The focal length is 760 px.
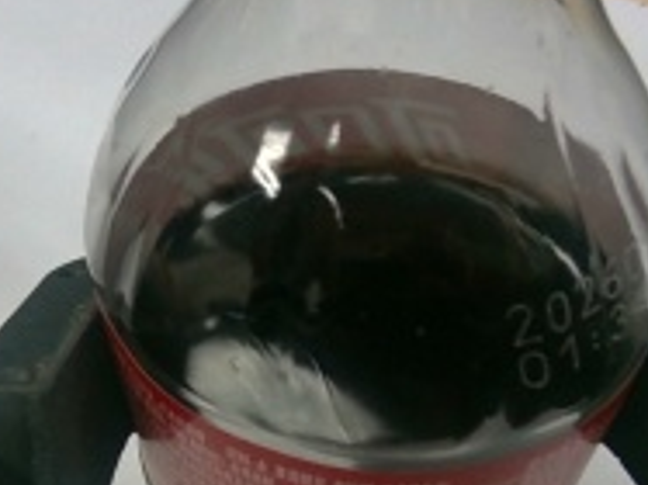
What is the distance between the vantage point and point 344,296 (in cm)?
6.5

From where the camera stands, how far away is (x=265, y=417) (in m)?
0.07

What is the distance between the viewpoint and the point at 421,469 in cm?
6.7

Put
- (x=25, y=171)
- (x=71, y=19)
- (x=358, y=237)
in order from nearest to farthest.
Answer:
(x=358, y=237)
(x=25, y=171)
(x=71, y=19)

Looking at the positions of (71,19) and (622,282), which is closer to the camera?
(622,282)

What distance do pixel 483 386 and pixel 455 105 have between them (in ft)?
0.08

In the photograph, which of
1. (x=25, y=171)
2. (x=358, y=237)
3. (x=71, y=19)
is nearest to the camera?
(x=358, y=237)

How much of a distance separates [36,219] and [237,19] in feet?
0.69

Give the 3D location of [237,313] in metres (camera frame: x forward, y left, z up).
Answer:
(0.066, 0.008, -0.006)

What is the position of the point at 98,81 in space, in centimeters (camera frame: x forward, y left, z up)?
(31.8, 9.6, 6.8)

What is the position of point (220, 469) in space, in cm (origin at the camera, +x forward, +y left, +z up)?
(7.2, 1.0, -2.2)

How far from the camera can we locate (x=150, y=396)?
7.5 centimetres

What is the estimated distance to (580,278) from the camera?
69 mm

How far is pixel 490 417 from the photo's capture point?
67 mm

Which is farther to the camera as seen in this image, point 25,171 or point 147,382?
point 25,171

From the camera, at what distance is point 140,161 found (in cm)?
7.3

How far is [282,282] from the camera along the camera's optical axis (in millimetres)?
65

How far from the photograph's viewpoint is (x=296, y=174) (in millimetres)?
65

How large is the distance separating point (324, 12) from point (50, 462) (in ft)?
0.16

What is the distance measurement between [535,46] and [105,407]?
5.9 centimetres

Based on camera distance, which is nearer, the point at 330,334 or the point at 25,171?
the point at 330,334

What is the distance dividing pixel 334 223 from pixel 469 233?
0.01m
